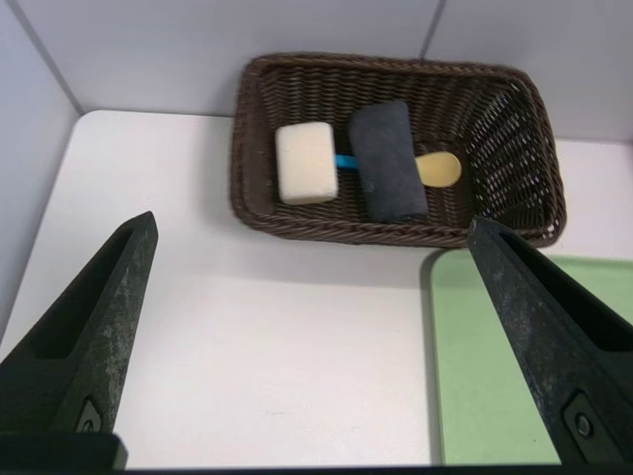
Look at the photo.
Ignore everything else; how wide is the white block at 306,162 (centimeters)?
6.4 centimeters
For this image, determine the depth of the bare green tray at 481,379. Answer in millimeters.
404 millimeters
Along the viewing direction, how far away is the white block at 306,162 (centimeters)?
46.0 centimeters
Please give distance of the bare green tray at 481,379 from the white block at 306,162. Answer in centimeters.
27.7 centimeters
